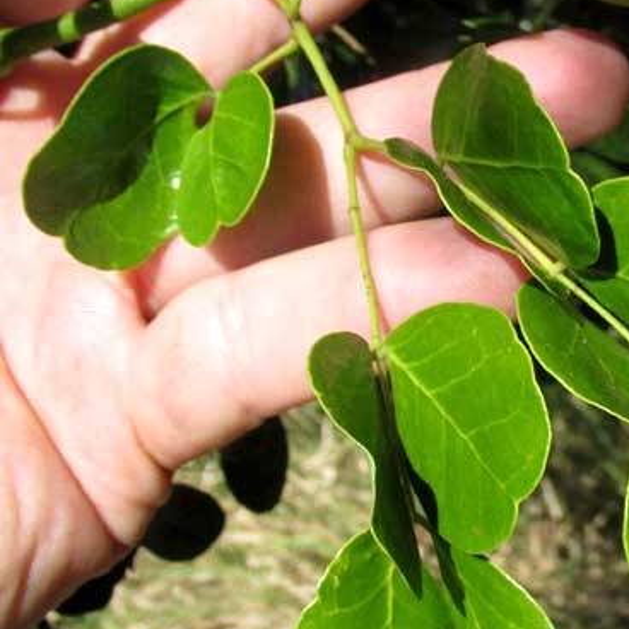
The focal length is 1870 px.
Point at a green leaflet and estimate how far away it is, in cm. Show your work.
Pixel: (371, 433)
Edge pixels: (330, 334), (416, 590)
Size in the image = √((416 − 330)² + (590 − 334)²) = 270 px
Real size ≈ 4.3 cm
Distance from the camera = focal length × real size ÷ size in the image = 1870 × 4.3 ÷ 270 = 29.8 cm
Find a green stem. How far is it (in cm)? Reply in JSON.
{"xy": [558, 274], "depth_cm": 31.6}
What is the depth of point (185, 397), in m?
0.396
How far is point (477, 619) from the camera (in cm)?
30.3
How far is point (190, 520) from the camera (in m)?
0.460
